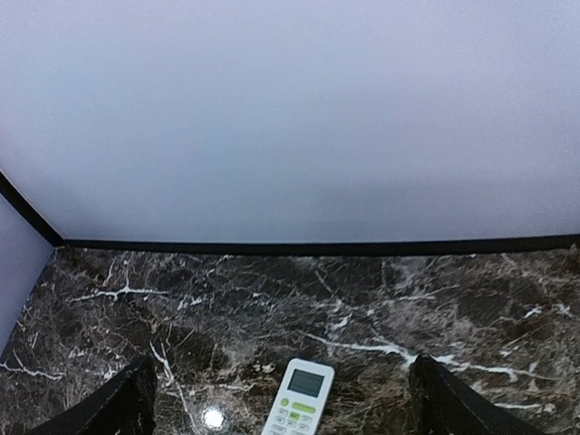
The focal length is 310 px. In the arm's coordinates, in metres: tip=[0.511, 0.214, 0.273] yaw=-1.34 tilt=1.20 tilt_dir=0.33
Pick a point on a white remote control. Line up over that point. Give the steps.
White remote control: at (296, 410)
Where the gripper would land: (343, 425)
Gap right in the picture ≈ -0.049 m
Gap up in the picture ≈ 0.021 m
Picture right, in the arm's axes = (cos(yaw), sin(yaw)) = (cos(-1.34), sin(-1.34)) = (0.229, -0.973)
Picture up, in the arm's axes = (-sin(yaw), cos(yaw)) = (0.973, 0.229)
Move = gap right * picture right + gap up * picture up = -0.049 * (0.229, -0.973) + 0.021 * (0.973, 0.229) = (0.009, 0.052) m
Goal = tip + move = (0.511, 0.214) + (0.009, 0.052) = (0.520, 0.266) m
Length of the move = sqrt(0.009^2 + 0.052^2) = 0.053 m
Lined up to begin with (within 0.02 m)? 0.053 >= 0.02, so no
